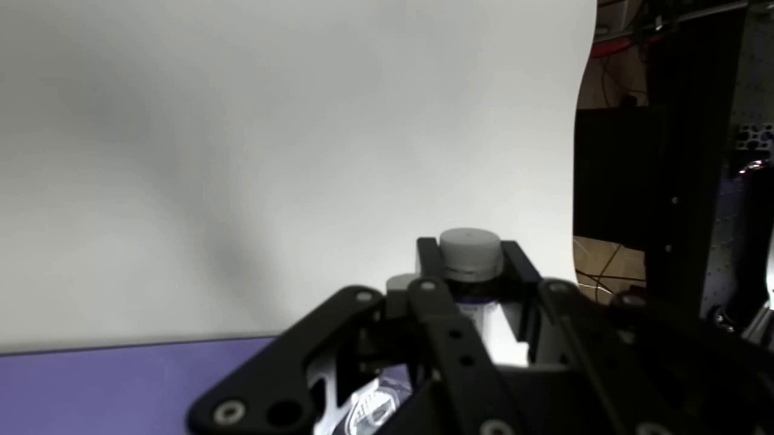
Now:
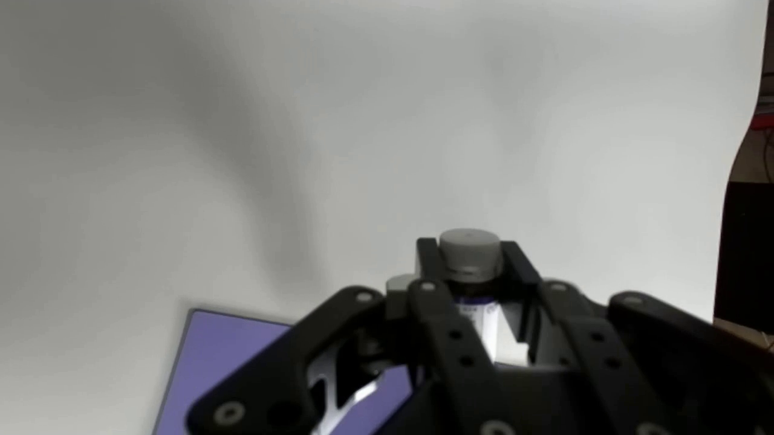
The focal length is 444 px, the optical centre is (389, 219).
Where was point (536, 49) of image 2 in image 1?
out of view
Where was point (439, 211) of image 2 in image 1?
[275, 176]
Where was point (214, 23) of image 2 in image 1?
out of view
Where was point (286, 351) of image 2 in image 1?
on the gripper
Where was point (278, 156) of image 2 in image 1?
[17, 127]
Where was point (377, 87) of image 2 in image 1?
[160, 21]
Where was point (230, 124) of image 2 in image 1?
out of view
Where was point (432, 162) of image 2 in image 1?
[255, 116]
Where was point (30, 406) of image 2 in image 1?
out of view
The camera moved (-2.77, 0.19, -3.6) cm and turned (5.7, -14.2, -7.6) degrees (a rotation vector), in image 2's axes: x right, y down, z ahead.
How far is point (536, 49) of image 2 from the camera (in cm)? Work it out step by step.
Match in image 1: out of view, so can't triangulate
Depth ≈ 26.4 cm
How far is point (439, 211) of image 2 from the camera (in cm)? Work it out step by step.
Match in image 1: (275, 176)
Lens distortion: small
Without the rotation = (275, 176) rotated by (-5.7, 14.2, 7.6) degrees = (391, 214)
Shift in x = 391 − 439 = -48 px
Pixels from centre = 391 − 389 = 2 px
Depth = (focal length × move right − pixels from centre × move ahead) / shift = (444 × (-2.77) − 2 × (-3.6)) / (-48) = (-1229.88 − (-7.2)) / (-48) = -1222.68 / (-48) = 25.5 cm
